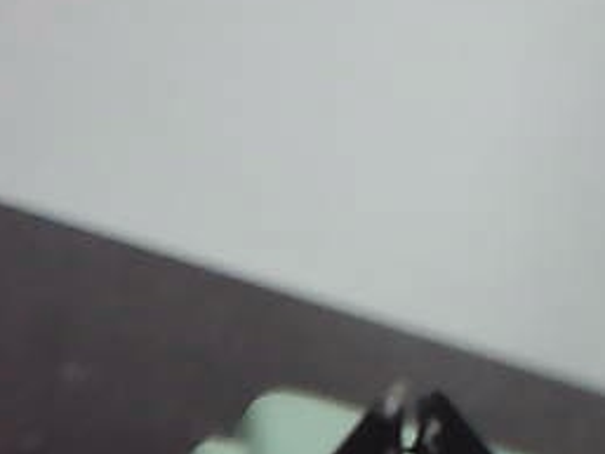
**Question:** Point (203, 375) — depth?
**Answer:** About 64.6 centimeters

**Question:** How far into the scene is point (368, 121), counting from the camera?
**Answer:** About 77.2 centimeters

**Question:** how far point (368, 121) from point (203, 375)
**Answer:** About 23.2 centimeters

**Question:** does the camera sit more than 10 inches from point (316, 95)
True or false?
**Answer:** True

